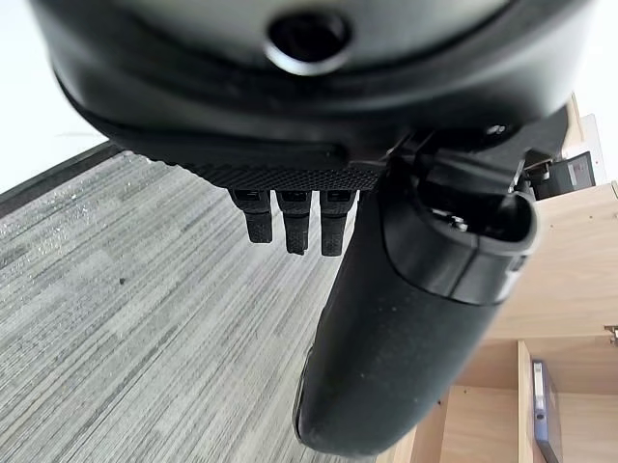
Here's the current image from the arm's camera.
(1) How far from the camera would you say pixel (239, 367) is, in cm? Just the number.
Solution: 70.2
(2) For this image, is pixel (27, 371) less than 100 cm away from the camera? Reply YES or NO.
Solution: YES.
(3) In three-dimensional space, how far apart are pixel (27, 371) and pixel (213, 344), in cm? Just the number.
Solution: 30.6
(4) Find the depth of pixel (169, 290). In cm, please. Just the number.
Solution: 62.4
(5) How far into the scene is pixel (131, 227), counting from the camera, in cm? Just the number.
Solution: 59.9
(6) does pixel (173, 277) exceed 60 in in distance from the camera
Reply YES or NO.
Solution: NO.
